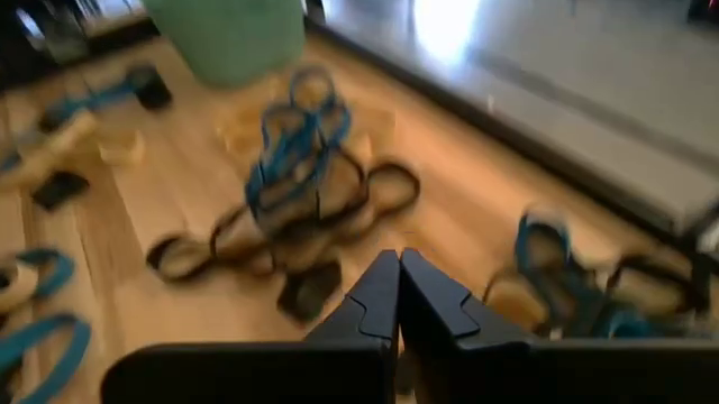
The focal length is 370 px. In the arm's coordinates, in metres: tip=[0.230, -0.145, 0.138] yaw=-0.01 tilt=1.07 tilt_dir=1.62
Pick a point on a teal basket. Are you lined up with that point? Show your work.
Teal basket: at (236, 37)
Spot straight below the gripper: (410, 392)
Gap right in the picture ≈ -0.171 m
Gap up in the picture ≈ 0.360 m
Picture right, in the arm's axes = (cos(yaw), sin(yaw)) = (cos(-0.01), sin(-0.01)) = (1.000, -0.010)
Picture up, in the arm's axes = (-sin(yaw), cos(yaw)) = (0.010, 1.000)
Move = gap right × picture right + gap up × picture up = -0.171 × (1.000, -0.010) + 0.360 × (0.010, 1.000) = (-0.167, 0.362) m
Target = tip + move = (0.230, -0.145) + (-0.167, 0.362) = (0.063, 0.217) m
Distance to move = √((-0.167)² + 0.362²) = 0.399 m
Lined up (within 0.02 m)? 0.399 ≥ 0.02, so no
